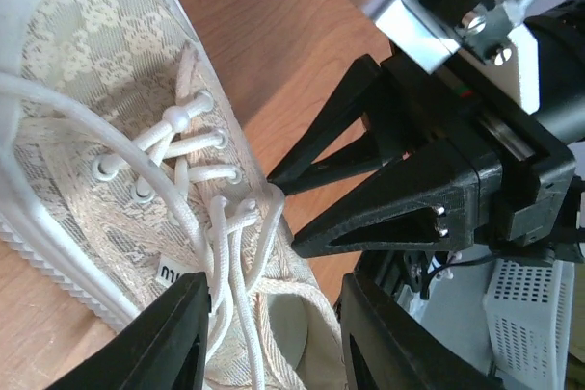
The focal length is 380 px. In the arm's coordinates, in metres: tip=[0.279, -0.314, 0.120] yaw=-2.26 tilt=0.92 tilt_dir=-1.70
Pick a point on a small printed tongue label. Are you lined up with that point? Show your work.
Small printed tongue label: at (171, 270)
Spot straight below the gripper: (159, 259)
Error right in the picture ≈ 0.004 m
Error up in the picture ≈ -0.005 m
Picture right, in the arm's axes = (cos(yaw), sin(yaw)) = (cos(-2.26), sin(-2.26)) = (-0.636, -0.772)
Picture up, in the arm's axes = (-sin(yaw), cos(yaw)) = (0.772, -0.636)
Move = error right × picture right + error up × picture up = 0.004 × (-0.636, -0.772) + (-0.005) × (0.772, -0.636) = (-0.006, 0.000) m
Goal = tip + move = (0.279, -0.314) + (-0.006, 0.000) = (0.273, -0.314) m
Length of the move = √((-0.006)² + 0.000²) = 0.006 m
Lined up (within 0.02 m)? 0.006 < 0.02, so yes
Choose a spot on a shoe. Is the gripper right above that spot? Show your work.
Shoe: at (89, 62)
Spot straight below the gripper: (159, 259)
Error right in the picture ≈ -0.018 m
Error up in the picture ≈ 0.069 m
Picture right, in the arm's axes = (cos(yaw), sin(yaw)) = (cos(-2.26), sin(-2.26)) = (-0.636, -0.772)
Picture up, in the arm's axes = (-sin(yaw), cos(yaw)) = (0.772, -0.636)
Move = error right × picture right + error up × picture up = -0.018 × (-0.636, -0.772) + 0.069 × (0.772, -0.636) = (0.065, -0.030) m
Goal = tip + move = (0.279, -0.314) + (0.065, -0.030) = (0.344, -0.344) m
Length of the move = √(0.065² + (-0.030)²) = 0.072 m
Lined up (within 0.02 m)? 0.072 ≥ 0.02, so no
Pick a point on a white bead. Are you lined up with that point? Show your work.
White bead: at (176, 116)
Spot straight below the gripper: (159, 259)
Error right in the picture ≈ 0.004 m
Error up in the picture ≈ 0.050 m
Picture right, in the arm's axes = (cos(yaw), sin(yaw)) = (cos(-2.26), sin(-2.26)) = (-0.636, -0.772)
Picture up, in the arm's axes = (-sin(yaw), cos(yaw)) = (0.772, -0.636)
Move = error right × picture right + error up × picture up = 0.004 × (-0.636, -0.772) + 0.050 × (0.772, -0.636) = (0.036, -0.035) m
Goal = tip + move = (0.279, -0.314) + (0.036, -0.035) = (0.315, -0.349) m
Length of the move = √(0.036² + (-0.035)²) = 0.050 m
Lined up (within 0.02 m)? 0.050 ≥ 0.02, so no
